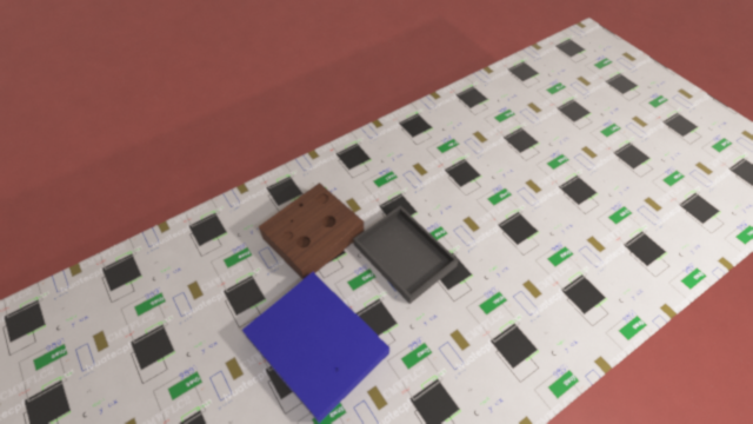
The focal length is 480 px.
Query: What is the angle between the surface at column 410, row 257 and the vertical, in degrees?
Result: 90
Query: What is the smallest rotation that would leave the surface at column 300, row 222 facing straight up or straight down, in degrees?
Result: 0
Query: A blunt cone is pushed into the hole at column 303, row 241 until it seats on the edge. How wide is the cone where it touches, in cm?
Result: 2
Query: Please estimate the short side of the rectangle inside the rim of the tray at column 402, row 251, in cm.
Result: 10
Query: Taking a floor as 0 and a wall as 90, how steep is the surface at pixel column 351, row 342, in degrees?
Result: 0
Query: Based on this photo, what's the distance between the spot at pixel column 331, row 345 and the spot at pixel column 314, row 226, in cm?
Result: 21
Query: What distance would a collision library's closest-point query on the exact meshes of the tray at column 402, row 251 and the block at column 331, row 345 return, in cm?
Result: 8
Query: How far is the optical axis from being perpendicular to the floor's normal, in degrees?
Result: 55
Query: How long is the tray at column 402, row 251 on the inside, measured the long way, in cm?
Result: 14
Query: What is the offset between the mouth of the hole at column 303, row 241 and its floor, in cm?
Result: 1
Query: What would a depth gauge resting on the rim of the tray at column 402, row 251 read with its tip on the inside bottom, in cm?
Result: 2
